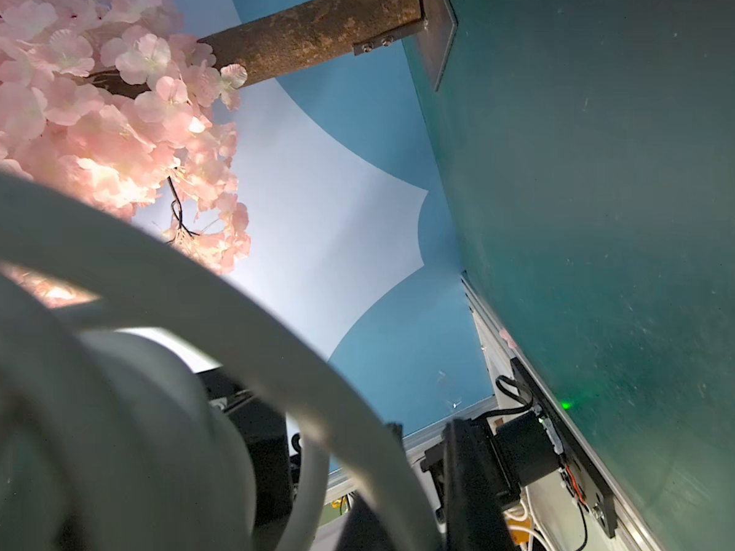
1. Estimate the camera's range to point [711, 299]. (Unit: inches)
6.5 in, roughly.
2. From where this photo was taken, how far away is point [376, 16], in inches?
I'd say 14.7 in.
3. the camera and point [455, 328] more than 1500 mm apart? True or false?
false
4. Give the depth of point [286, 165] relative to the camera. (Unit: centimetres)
Around 63.7 cm.
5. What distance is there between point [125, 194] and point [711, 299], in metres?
Approximately 0.423 m.
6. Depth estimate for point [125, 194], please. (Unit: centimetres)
Close to 38.1 cm.
